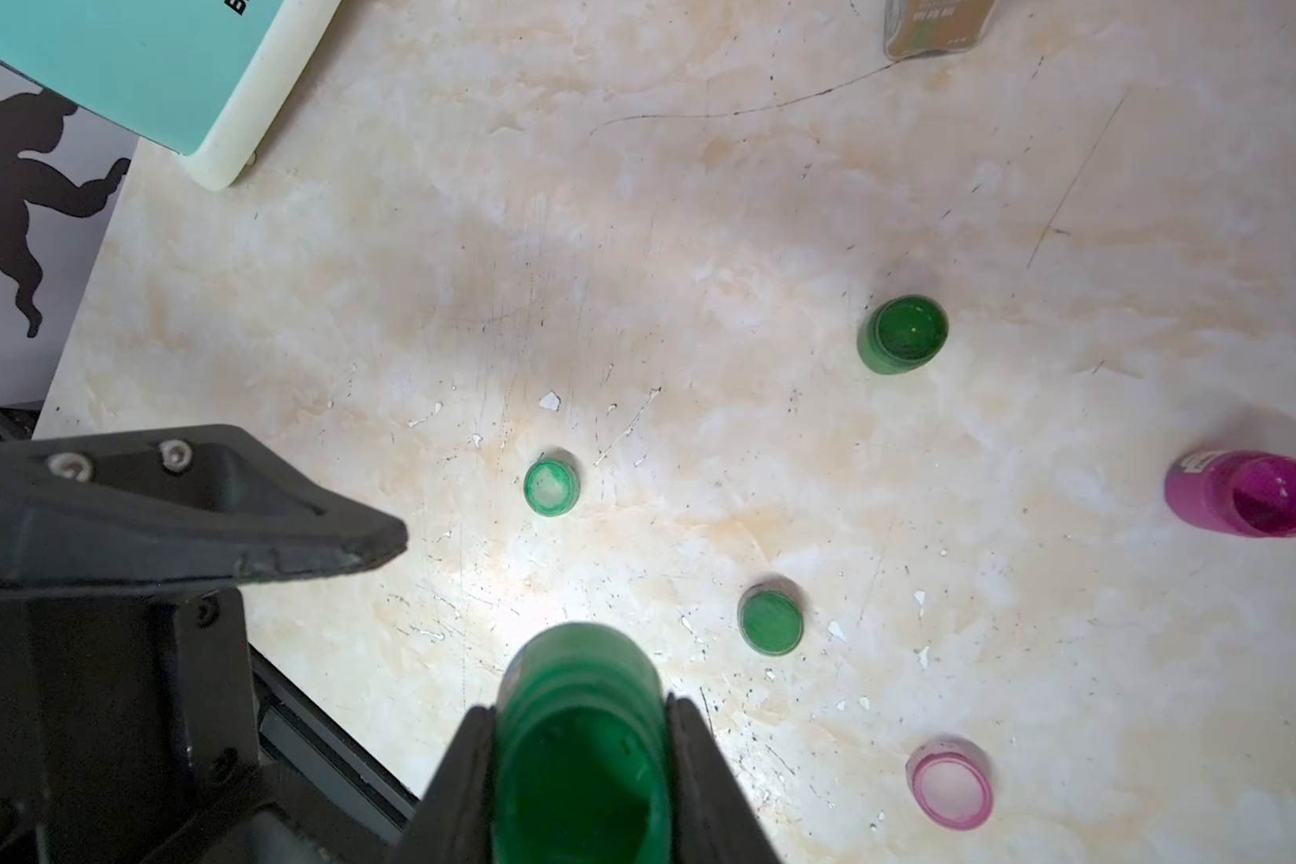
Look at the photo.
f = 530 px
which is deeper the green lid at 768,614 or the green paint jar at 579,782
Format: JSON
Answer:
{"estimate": "green lid"}
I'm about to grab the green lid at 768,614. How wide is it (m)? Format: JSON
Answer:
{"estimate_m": 0.03}
